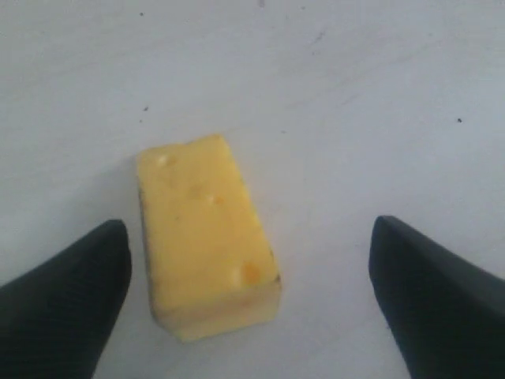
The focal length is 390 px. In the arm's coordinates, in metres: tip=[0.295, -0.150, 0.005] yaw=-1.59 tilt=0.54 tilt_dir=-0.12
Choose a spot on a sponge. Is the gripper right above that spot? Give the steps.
Sponge: pixel (207, 237)
Spot straight below the gripper: (256, 275)
Offset right in the picture: about -0.014 m
Offset up in the picture: about 0.011 m
Picture right, in the arm's axes = (cos(yaw), sin(yaw)) = (cos(-1.59), sin(-1.59)) = (-0.019, -1.000)
Picture up, in the arm's axes = (-sin(yaw), cos(yaw)) = (1.000, -0.019)
Move = offset right * picture right + offset up * picture up = -0.014 * (-0.019, -1.000) + 0.011 * (1.000, -0.019) = (0.011, 0.014) m
Goal = tip + move = (0.295, -0.150) + (0.011, 0.014) = (0.306, -0.136) m
Distance to move = sqrt(0.011^2 + 0.014^2) = 0.018 m
Lined up (within 0.02 m)? 0.018 < 0.02, so yes
